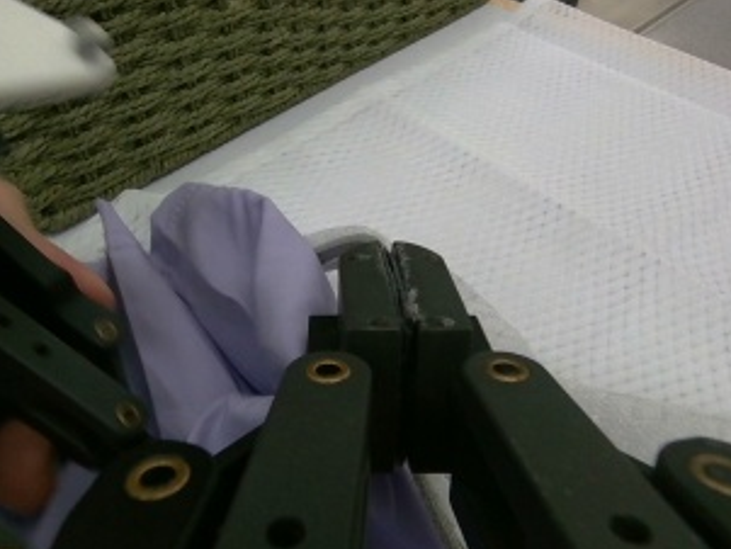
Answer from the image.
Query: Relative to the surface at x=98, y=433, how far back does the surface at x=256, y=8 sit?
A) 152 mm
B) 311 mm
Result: A
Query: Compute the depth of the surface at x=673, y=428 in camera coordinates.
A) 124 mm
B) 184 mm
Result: B
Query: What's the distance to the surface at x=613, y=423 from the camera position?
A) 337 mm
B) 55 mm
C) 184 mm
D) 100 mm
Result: C
